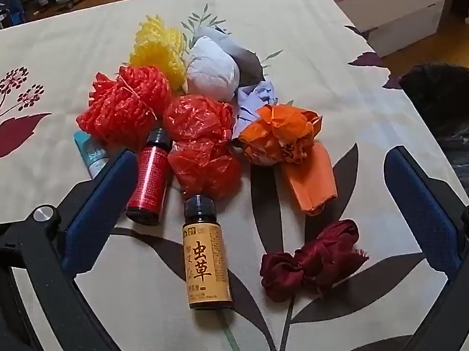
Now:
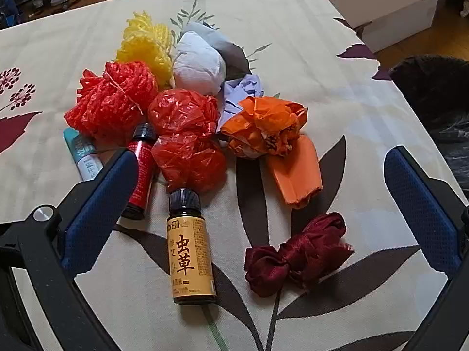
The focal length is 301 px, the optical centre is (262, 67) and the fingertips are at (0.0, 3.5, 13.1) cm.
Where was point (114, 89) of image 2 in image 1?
[128, 94]
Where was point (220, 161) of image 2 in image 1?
[236, 168]
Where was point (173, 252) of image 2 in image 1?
[190, 258]
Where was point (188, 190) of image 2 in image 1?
[204, 197]
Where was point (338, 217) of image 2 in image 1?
[352, 224]
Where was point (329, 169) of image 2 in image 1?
[342, 176]
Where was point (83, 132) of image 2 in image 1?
[95, 136]
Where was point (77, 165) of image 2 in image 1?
[89, 169]
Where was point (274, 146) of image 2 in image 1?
[290, 154]
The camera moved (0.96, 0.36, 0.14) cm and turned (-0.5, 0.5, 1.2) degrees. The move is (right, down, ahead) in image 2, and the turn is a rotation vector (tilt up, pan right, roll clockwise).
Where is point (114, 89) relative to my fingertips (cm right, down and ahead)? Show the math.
Same point in image 1: (128, 94)
Lens distortion: too large to triangulate
Depth ≈ 20.6 cm
Right of the camera ≈ -11.1 cm
Down from the camera ≈ 1.7 cm
Offset = (right, down, depth) − fingertips = (-11.1, 1.7, 20.6) − (0.0, 3.5, 13.1) = (-11.1, -1.8, 7.5) cm
Between the fingers? no
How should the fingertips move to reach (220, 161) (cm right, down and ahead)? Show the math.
Same point in image 1: (236, 168)
Lens distortion: small
With the camera's turn undone = (236, 168) rotated by (0.5, -0.5, -1.2) degrees = (236, 166)
Parallax in x = 236 − 220 = 16 px
Pixels from centre = 236 − 262 = -26 px
Depth = (focal length × move right − pixels from centre × move ahead) / parallax = (301 × 0.96 − (-26) × 0.14) / 16 = (288.96 − (-3.64)) / 16 = 292.6 / 16 = 18.3 cm
Right of the camera ≈ -2.6 cm
Down from the camera ≈ 6.0 cm
Offset = (right, down, depth) − fingertips = (-2.6, 6.0, 18.3) − (0.0, 3.5, 13.1) = (-2.6, 2.5, 5.2) cm
Between the fingers? no
